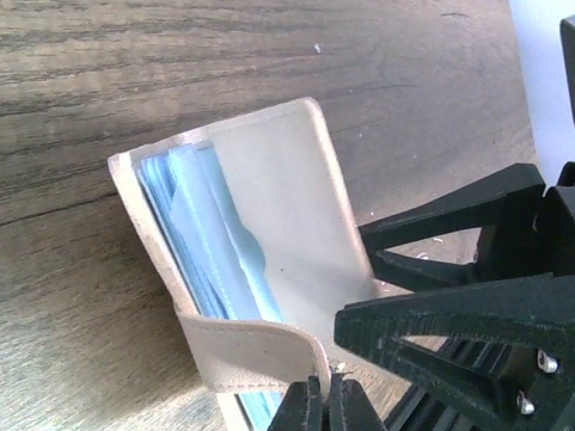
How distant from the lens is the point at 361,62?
1.000 ft

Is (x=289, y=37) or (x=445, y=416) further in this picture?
(x=445, y=416)

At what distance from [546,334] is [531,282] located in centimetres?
1.7

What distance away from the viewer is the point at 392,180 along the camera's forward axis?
317 mm

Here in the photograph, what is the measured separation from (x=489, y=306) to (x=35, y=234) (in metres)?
0.139

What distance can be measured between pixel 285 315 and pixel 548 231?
10.0 centimetres

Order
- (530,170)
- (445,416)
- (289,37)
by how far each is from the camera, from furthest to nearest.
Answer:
(445,416), (289,37), (530,170)

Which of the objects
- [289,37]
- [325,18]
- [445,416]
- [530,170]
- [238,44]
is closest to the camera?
[530,170]

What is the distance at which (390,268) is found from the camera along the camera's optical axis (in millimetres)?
188

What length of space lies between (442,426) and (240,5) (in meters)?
0.309

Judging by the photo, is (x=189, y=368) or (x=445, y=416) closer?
(x=189, y=368)

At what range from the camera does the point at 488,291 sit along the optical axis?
0.129 m

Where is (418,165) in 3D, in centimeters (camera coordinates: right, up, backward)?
(9.9, 3.8, -34.9)

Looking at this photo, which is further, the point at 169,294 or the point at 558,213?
the point at 169,294

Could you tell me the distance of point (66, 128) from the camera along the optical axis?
0.163 metres

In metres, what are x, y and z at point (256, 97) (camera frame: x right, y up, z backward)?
(-0.015, 0.057, -0.231)

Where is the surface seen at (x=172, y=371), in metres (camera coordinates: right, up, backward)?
(-0.044, -0.060, -0.180)

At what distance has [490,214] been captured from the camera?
0.170 meters

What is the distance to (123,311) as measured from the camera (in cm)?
16.9

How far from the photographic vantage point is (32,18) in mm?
160

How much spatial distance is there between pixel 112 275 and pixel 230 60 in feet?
0.368

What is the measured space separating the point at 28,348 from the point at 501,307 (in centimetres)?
14.0

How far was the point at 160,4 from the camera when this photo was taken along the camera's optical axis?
0.646 ft
